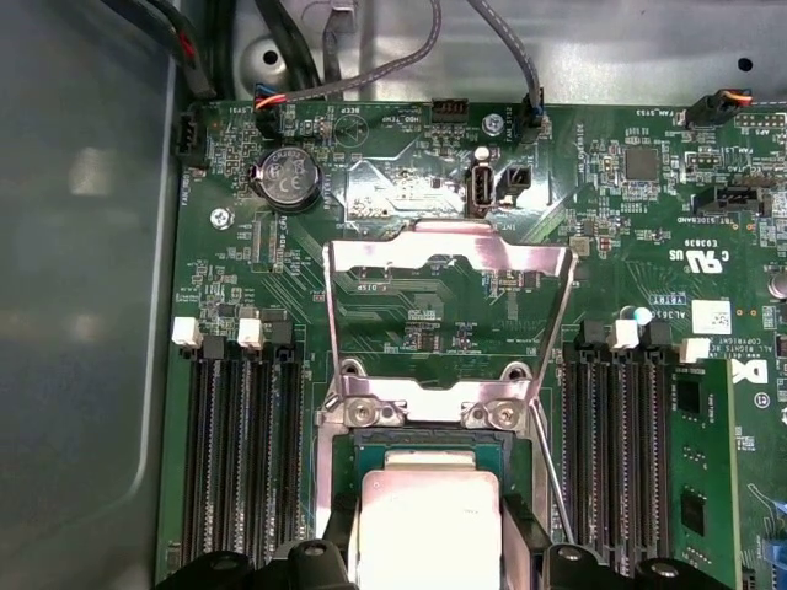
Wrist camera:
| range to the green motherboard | 17.2 cm. |
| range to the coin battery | 16.6 cm. |
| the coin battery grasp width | 2.3 cm. |
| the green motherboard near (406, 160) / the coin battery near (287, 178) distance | 4.2 cm. |
